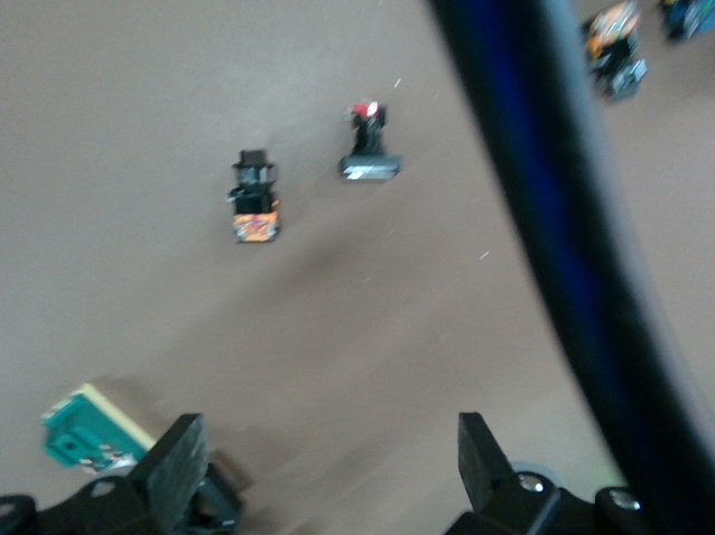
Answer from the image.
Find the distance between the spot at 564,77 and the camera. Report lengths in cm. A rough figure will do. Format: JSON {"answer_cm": 39}
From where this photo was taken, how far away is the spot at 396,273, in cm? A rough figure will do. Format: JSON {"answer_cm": 43}
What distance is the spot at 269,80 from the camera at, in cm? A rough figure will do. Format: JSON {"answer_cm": 37}
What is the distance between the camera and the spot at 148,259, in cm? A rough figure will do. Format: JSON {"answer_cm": 39}
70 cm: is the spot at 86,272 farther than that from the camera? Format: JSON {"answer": false}
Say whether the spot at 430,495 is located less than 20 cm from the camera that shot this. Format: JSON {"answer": false}
